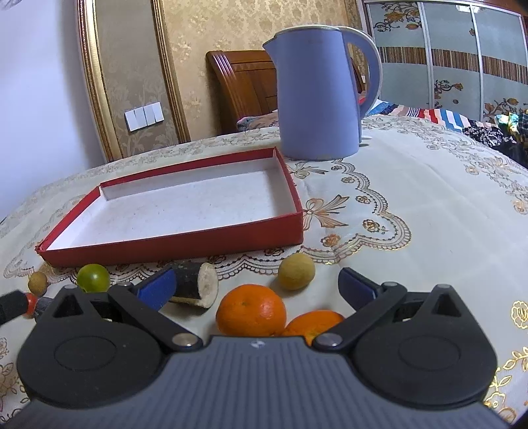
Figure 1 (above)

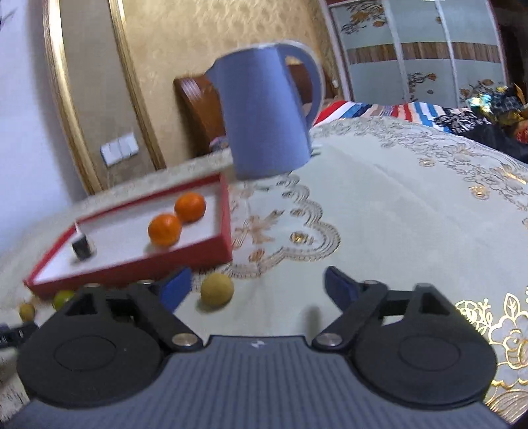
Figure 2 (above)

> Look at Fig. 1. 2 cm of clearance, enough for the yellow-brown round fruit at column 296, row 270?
no
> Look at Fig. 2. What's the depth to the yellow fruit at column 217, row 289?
Around 19 cm.
